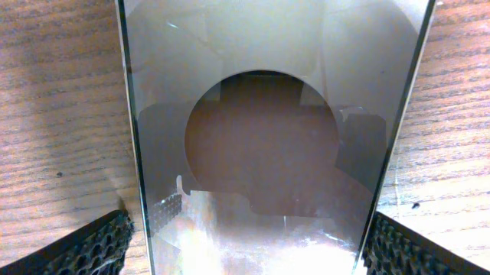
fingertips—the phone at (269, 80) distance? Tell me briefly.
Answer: Approximately 2.2 inches.
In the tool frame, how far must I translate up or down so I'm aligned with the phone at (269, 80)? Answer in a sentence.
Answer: Move 2.1 inches up.
